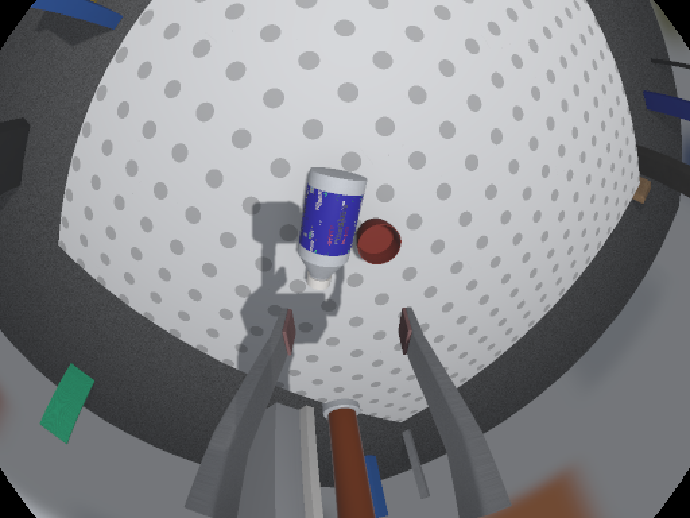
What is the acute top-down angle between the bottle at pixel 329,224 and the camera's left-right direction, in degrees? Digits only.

78

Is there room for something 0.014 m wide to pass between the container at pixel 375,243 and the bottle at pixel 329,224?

No.

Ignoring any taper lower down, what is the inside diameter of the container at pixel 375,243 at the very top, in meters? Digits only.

0.052

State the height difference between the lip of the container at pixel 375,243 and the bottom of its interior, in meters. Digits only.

0.023

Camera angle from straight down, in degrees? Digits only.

30

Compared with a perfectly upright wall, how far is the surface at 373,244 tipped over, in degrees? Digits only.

90

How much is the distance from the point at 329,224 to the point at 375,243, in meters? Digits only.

0.096

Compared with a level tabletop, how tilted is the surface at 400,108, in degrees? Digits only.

0

